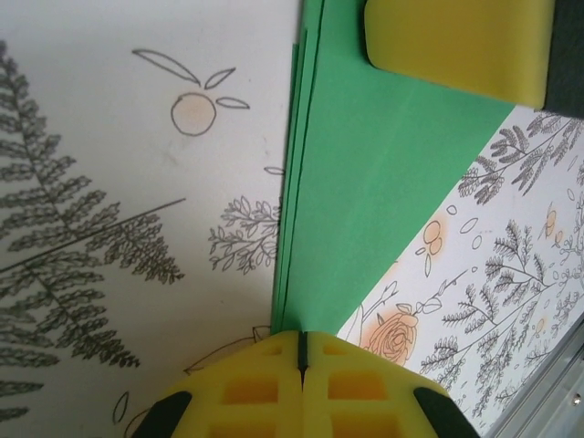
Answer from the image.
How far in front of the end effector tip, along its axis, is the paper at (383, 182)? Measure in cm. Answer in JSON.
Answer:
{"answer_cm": 2.3}
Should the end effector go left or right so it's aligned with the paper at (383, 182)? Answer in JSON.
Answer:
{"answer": "right"}
